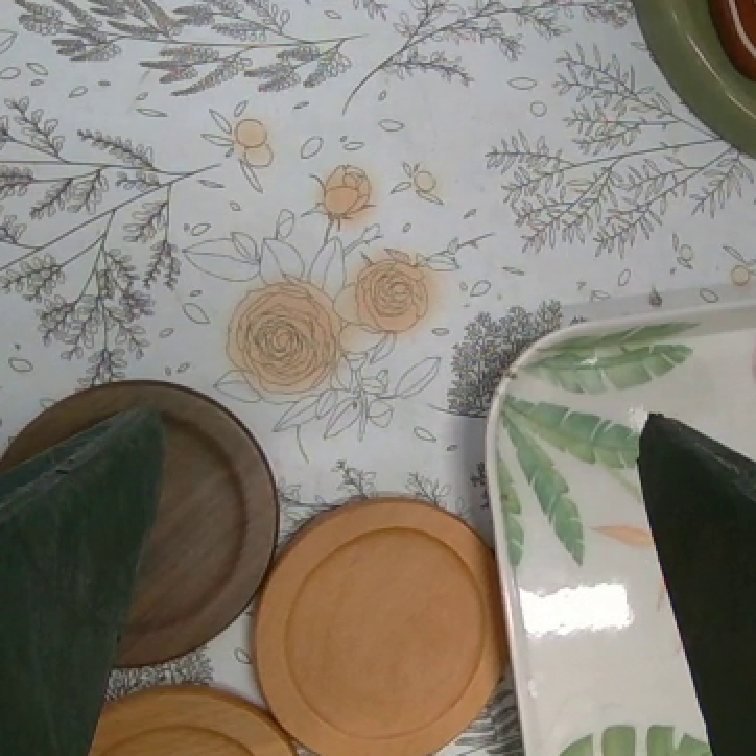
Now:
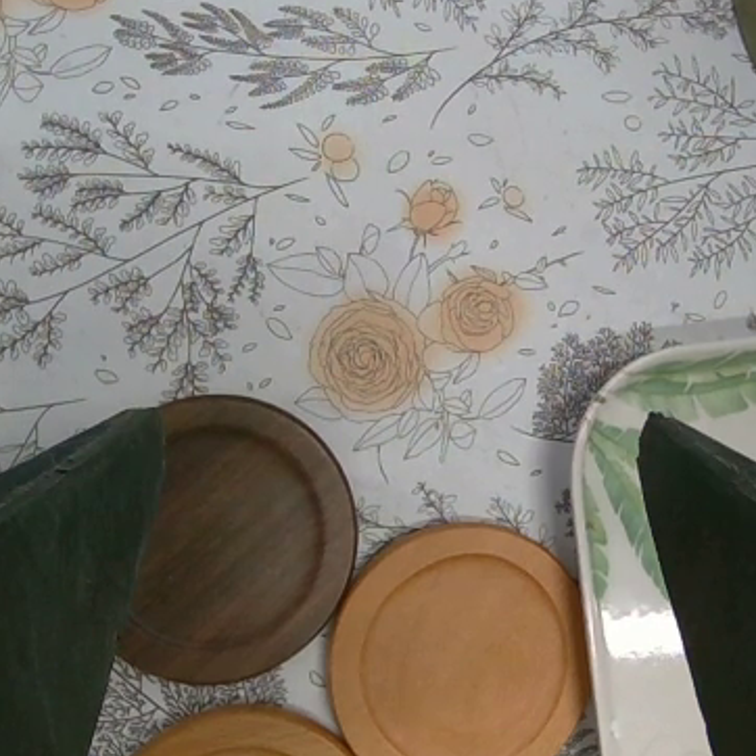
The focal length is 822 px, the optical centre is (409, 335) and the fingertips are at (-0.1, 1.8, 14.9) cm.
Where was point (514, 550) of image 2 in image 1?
[433, 523]
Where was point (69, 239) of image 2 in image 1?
out of view
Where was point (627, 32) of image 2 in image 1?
[532, 21]
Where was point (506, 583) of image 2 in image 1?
[425, 555]
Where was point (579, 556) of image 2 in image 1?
[494, 526]
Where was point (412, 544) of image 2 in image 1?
[333, 520]
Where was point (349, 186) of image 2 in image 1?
[263, 172]
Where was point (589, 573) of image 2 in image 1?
[505, 542]
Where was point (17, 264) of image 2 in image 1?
out of view
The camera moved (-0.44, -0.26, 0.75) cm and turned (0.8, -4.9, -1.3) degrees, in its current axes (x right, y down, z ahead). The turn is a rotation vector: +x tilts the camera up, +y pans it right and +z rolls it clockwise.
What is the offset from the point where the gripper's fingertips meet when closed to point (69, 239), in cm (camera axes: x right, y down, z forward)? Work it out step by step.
Match in image 1: out of view, so can't triangulate
Depth by eye ≈ 26.2 cm
Right of the camera = (x − centre x) × depth / focal length = (69 − 409) × 26.2 / 822 = -10.8 cm
Down from the camera = (y − centre y) × depth / focal length = (239 − 335) × 26.2 / 822 = -3.1 cm
From the fingertips = (right, down, depth) − fingertips = (-10.8, -3.1, 26.2) − (-0.1, 1.8, 14.9) = (-10.7, -4.9, 11.3) cm
Between the fingers? no
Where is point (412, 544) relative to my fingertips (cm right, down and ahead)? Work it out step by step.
Match in image 1: (333, 520)
Lens distortion: small
Corrected for the turn = (333, 520) rotated by (-0.8, 4.9, 1.3) degrees = (399, 530)
Parallax in y = 530 − 544 = -14 px
Pixels from centre = 530 − 335 = 195 px
Depth = (focal length × move down − pixels from centre × move ahead) / parallax = (822 × (-0.26) − 195 × 0.75) / (-14) = (-213.72 − 146.25) / (-14) = -359.97 / (-14) = 25.7 cm
Right of the camera = (x − centre x) × depth / focal length = (412 − 409) × 25.7 / 822 = 0.1 cm
Down from the camera = (y − centre y) × depth / focal length = (544 − 335) × 25.7 / 822 = 6.5 cm
From the fingertips = (right, down, depth) − fingertips = (0.1, 6.5, 25.7) − (-0.1, 1.8, 14.9) = (0.2, 4.7, 10.8) cm
Between the fingers? no
